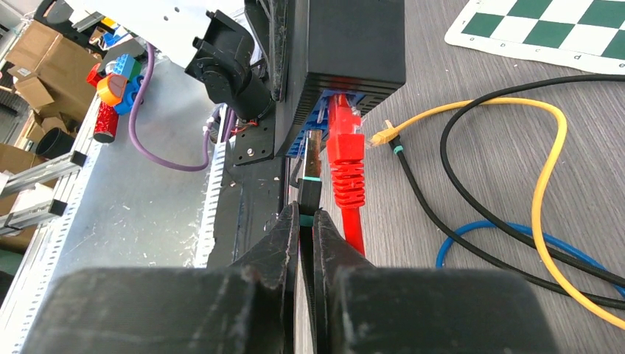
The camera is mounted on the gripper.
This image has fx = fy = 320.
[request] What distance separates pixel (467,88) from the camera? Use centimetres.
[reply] 37.0 cm
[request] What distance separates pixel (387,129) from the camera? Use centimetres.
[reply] 36.0 cm
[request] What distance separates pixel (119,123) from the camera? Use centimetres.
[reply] 69.8 cm
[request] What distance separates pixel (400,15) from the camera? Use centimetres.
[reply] 8.9 cm
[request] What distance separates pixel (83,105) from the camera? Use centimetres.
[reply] 249.8 cm
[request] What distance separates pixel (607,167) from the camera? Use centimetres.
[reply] 27.6 cm
